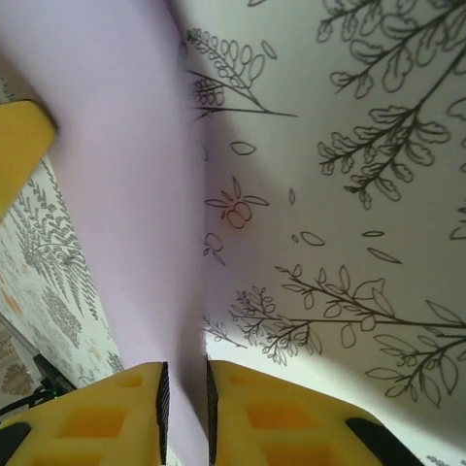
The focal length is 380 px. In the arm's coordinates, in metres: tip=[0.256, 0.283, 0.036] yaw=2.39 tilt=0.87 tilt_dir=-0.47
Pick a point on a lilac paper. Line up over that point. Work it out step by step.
Lilac paper: at (97, 60)
Going straight down, the gripper lands at: (251, 322)
Gap right in the image: about -0.055 m
Gap up in the image: about 0.061 m
Image right, in the arm's axes = (cos(yaw), sin(yaw)) = (cos(2.39), sin(2.39)) = (-0.731, 0.683)
Image up, in the arm's axes = (-sin(yaw), cos(yaw)) = (-0.683, -0.731)
Move = gap right * image right + gap up * image up = -0.055 * (-0.731, 0.683) + 0.061 * (-0.683, -0.731) = (-0.001, -0.082) m
Goal = tip + move = (0.256, 0.283) + (-0.001, -0.082) = (0.255, 0.201) m
Distance to move = sqrt((-0.001)^2 + (-0.082)^2) = 0.082 m
Lined up to begin with (within 0.02 m)? 0.082 >= 0.02, so no
